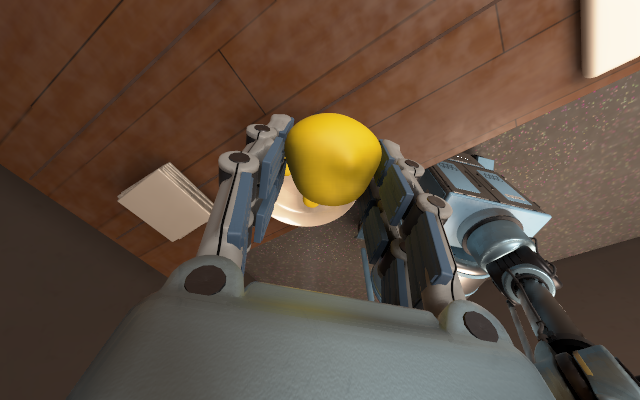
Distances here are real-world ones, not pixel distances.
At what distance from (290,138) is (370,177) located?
0.049 metres

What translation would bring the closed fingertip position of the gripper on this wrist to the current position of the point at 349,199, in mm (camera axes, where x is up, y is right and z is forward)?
(-14, 12, -12)

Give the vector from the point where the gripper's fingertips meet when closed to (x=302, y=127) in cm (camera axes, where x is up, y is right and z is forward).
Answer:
(2.1, -1.3, -2.8)

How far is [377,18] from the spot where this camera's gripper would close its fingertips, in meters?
0.417

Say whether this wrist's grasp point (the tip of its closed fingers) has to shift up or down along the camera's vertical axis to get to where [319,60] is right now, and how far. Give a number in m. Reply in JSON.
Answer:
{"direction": "up", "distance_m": 0.249}

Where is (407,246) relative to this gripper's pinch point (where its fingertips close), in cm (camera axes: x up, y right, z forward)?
(-3.3, 3.1, -4.8)

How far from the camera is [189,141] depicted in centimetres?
56.5

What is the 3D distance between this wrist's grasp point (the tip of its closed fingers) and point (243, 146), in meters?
0.470

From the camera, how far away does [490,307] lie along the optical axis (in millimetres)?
1858

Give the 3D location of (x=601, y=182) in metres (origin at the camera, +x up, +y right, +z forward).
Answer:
(0.104, 1.679, 1.459)

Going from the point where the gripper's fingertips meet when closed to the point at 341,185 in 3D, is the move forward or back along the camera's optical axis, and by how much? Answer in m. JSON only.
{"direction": "back", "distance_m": 0.021}

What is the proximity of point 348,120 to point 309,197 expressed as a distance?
0.147ft

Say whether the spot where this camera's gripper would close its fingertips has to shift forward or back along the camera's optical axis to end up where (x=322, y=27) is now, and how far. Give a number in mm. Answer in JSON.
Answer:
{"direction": "forward", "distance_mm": 285}

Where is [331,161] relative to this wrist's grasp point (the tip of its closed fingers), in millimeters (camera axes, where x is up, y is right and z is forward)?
(4, 1, -29)

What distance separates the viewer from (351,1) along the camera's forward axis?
41.1 cm

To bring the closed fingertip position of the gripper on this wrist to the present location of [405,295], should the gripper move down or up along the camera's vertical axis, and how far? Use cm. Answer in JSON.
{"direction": "down", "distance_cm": 5.2}

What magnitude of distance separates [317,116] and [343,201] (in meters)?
0.047

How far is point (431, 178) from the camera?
3.183 feet

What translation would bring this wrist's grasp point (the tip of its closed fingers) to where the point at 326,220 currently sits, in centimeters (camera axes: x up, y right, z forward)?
(-6.6, 1.2, 47.4)

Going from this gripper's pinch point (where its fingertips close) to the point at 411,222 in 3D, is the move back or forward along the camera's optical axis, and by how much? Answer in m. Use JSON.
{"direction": "back", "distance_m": 0.044}
